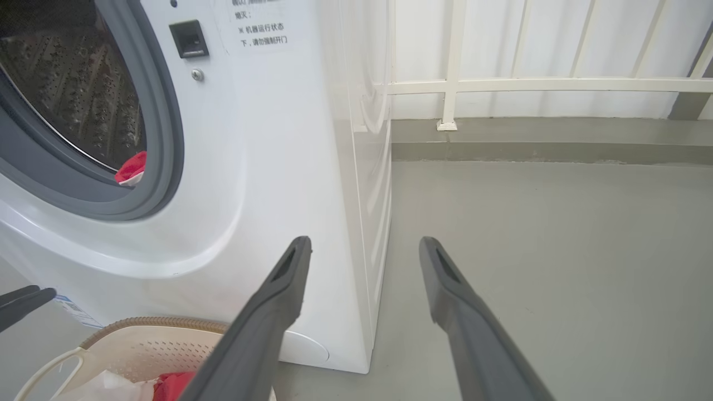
Next: the white railing at pixel [501, 83] or the surface at [132, 254], which is closer to the camera? surface at [132, 254]
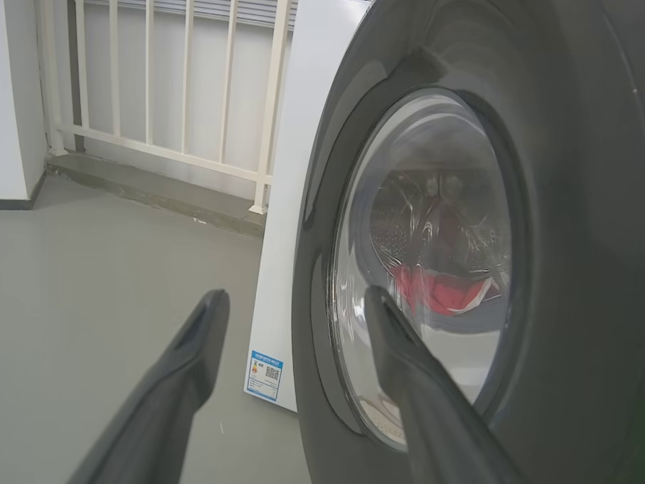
Next: the surface at [37, 235] or the white railing at pixel [150, 74], which is closer to the camera? surface at [37, 235]
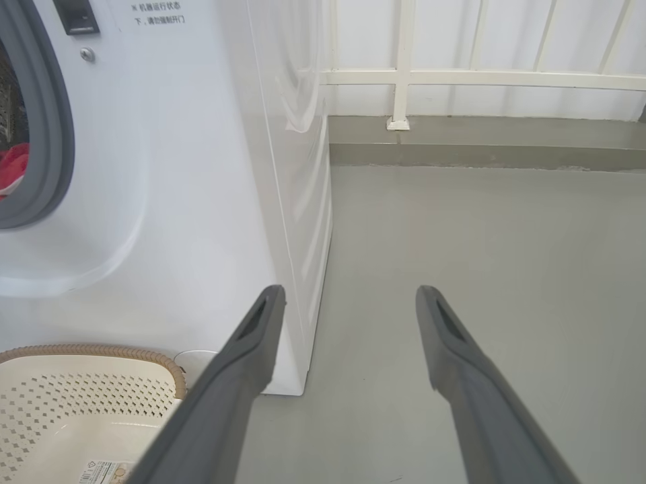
Next: the white railing at pixel [515, 78] or the surface at [165, 307], which is closer to the camera? surface at [165, 307]
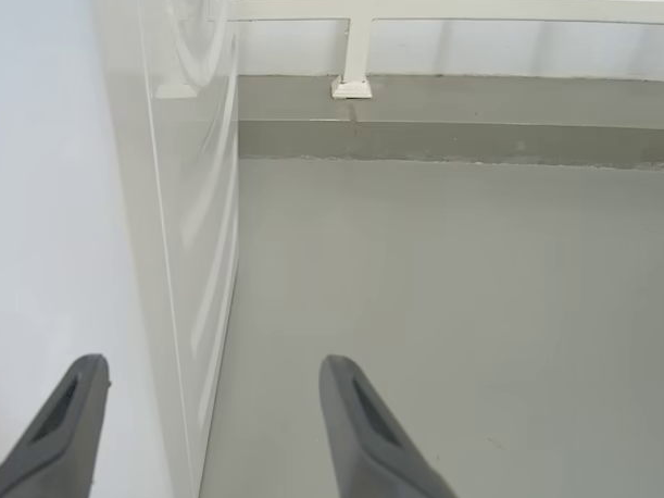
Next: the surface at [453, 219] or the surface at [175, 241], which is closer to the camera? surface at [175, 241]
